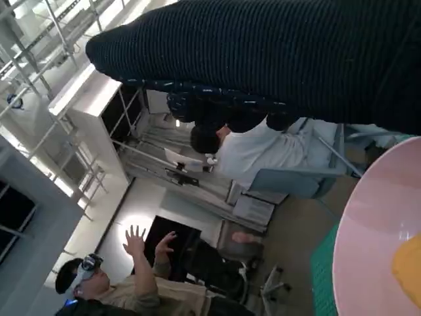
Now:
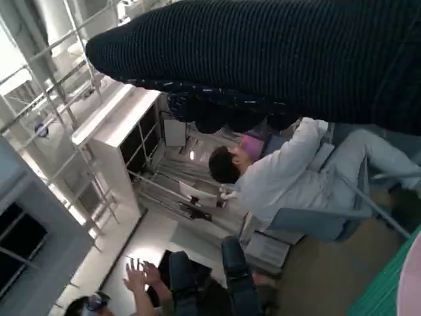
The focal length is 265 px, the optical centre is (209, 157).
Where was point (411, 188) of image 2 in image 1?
[384, 146]
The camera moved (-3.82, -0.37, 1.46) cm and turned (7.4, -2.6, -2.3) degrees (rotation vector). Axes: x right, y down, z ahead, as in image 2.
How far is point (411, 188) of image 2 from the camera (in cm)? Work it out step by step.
Same point in image 1: (384, 146)
Lens distortion: small
Corrected for the turn = (384, 146) rotated by (-7.4, 2.6, 2.3) degrees = (402, 188)
Parallax in x = 402 - 411 = -9 px, too small to triangulate
Depth by eye ≈ 134.0 cm
